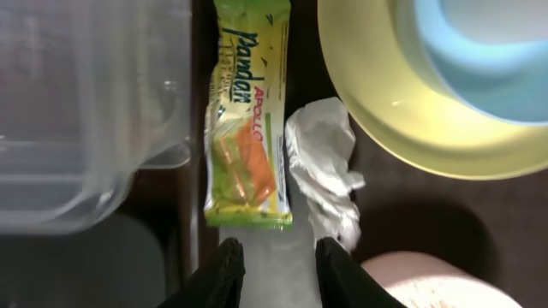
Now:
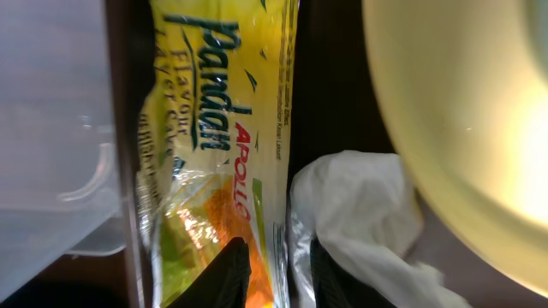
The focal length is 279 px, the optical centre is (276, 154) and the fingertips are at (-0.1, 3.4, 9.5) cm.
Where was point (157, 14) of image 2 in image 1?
[220, 27]
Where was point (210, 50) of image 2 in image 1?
[241, 47]
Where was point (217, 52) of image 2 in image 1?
[245, 48]
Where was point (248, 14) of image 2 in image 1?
[263, 28]
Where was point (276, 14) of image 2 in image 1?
[278, 28]
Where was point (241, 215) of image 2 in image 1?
[256, 139]
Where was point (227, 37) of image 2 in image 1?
[251, 40]
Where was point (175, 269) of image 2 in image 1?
[218, 171]
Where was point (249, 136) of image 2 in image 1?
[262, 92]
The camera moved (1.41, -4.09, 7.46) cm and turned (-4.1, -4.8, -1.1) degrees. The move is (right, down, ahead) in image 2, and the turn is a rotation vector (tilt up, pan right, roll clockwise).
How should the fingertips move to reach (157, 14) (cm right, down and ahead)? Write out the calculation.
In image 1: (220, 27)
Lens distortion: small
Corrected for the turn = (220, 27) rotated by (4.1, 4.8, 1.1) degrees = (245, 3)
Parallax in x = 245 - 157 = 88 px
Pixels from centre = 245 - 276 = -31 px
Depth = (focal length × move right - pixels from centre × move ahead) / parallax = (279 × 1.41 - (-31) × 7.46) / 88 = (393.39 - (-231.26)) / 88 = 624.65 / 88 = 7.1 cm
Right of the camera = (x - centre x) × depth / focal length = (157 - 276) × 7.1 / 279 = -3.0 cm
Down from the camera = (y - centre y) × depth / focal length = (14 - 154) × 7.1 / 279 = -3.6 cm
Offset = (right, down, depth) - fingertips = (-3.0, -3.6, 7.1) - (-0.1, 3.4, 9.5) = (-2.9, -7.0, -2.4) cm
Between the fingers? no
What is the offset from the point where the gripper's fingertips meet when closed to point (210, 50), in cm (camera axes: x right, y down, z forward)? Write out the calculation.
In image 1: (241, 47)
Lens distortion: small
Corrected for the turn = (241, 47) rotated by (4.1, 4.8, 1.1) degrees = (266, 24)
Parallax in x = 266 - 210 = 56 px
Pixels from centre = 266 - 276 = -10 px
Depth = (focal length × move right - pixels from centre × move ahead) / parallax = (279 × 1.41 - (-10) × 7.46) / 56 = (393.39 - (-74.6)) / 56 = 467.99 / 56 = 8.4 cm
Right of the camera = (x - centre x) × depth / focal length = (210 - 276) × 8.4 / 279 = -2.0 cm
Down from the camera = (y - centre y) × depth / focal length = (50 - 154) × 8.4 / 279 = -3.1 cm
Offset = (right, down, depth) - fingertips = (-2.0, -3.1, 8.4) - (-0.1, 3.4, 9.5) = (-1.9, -6.5, -1.1) cm
Between the fingers? no
